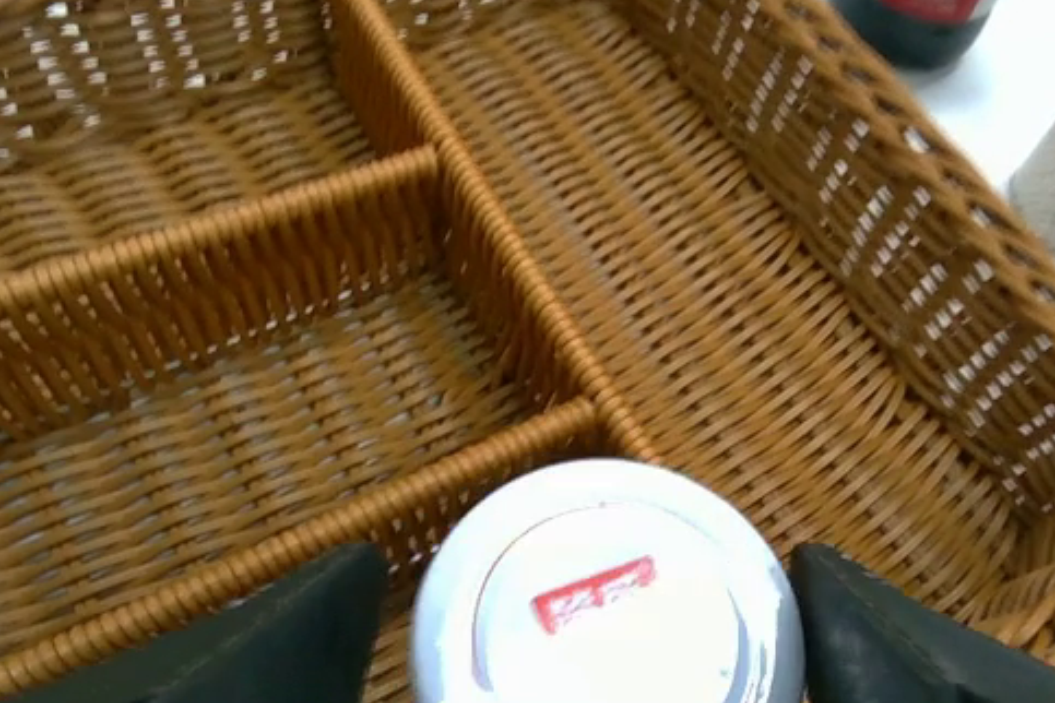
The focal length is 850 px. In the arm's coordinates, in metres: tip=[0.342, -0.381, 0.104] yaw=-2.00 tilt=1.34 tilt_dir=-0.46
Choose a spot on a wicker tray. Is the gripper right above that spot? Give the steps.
Wicker tray: pixel (326, 232)
Spot straight below the gripper: (581, 563)
Gap right in the picture ≈ -0.064 m
Gap up in the picture ≈ 0.104 m
Picture right, in the arm's axes = (cos(yaw), sin(yaw)) = (cos(-2.00), sin(-2.00)) = (-0.416, -0.909)
Picture up, in the arm's axes = (-sin(yaw), cos(yaw)) = (0.909, -0.416)
Move = gap right × picture right + gap up × picture up = -0.064 × (-0.416, -0.909) + 0.104 × (0.909, -0.416) = (0.121, 0.015) m
Goal = tip + move = (0.342, -0.381) + (0.121, 0.015) = (0.463, -0.366) m
Distance to move = √(0.121² + 0.015²) = 0.122 m
Lined up (within 0.02 m)? 0.122 ≥ 0.02, so no
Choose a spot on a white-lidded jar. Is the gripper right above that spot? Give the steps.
White-lidded jar: pixel (608, 647)
Spot straight below the gripper: (581, 563)
Gap right in the picture ≈ 0.003 m
Gap up in the picture ≈ -0.018 m
Picture right, in the arm's axes = (cos(yaw), sin(yaw)) = (cos(-2.00), sin(-2.00)) = (-0.416, -0.909)
Picture up, in the arm's axes = (-sin(yaw), cos(yaw)) = (0.909, -0.416)
Move = gap right × picture right + gap up × picture up = 0.003 × (-0.416, -0.909) + (-0.018) × (0.909, -0.416) = (-0.018, 0.005) m
Goal = tip + move = (0.342, -0.381) + (-0.018, 0.005) = (0.324, -0.376) m
Distance to move = √((-0.018)² + 0.005²) = 0.019 m
Lined up (within 0.02 m)? 0.019 < 0.02, so yes
